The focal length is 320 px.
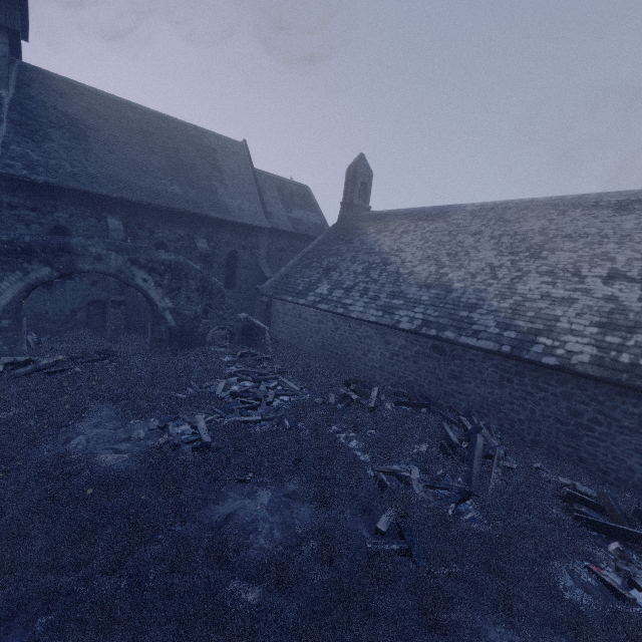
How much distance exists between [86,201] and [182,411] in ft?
41.9

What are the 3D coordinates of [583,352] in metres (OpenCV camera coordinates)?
(7.12, 0.86, 8.71)

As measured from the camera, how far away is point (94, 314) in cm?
1648

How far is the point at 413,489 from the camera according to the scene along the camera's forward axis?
683 centimetres

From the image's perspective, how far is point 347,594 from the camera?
4.47 meters

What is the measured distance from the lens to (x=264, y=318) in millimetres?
20109

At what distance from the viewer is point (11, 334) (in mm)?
11633

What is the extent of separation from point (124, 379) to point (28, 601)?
756cm

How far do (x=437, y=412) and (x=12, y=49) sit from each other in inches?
1028

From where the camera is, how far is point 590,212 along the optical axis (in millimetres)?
12805

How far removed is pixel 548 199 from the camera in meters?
14.4

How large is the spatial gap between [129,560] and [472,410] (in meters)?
9.91

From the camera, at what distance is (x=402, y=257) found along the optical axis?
16.2 meters

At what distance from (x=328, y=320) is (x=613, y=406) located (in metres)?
10.8

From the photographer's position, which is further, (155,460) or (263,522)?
(155,460)

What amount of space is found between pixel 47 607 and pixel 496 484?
8110 millimetres

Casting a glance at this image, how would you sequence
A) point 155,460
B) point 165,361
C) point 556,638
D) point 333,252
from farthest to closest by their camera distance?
point 333,252, point 165,361, point 155,460, point 556,638

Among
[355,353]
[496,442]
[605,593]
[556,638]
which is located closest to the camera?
[556,638]

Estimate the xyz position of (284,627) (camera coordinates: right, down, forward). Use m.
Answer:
(-0.46, 3.89, 4.07)

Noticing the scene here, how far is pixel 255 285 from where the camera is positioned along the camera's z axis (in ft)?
72.4

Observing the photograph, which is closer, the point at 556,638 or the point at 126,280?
the point at 556,638

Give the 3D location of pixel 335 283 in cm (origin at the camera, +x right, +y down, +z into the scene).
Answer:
(79, -203, 1734)

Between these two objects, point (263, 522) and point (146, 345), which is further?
point (146, 345)
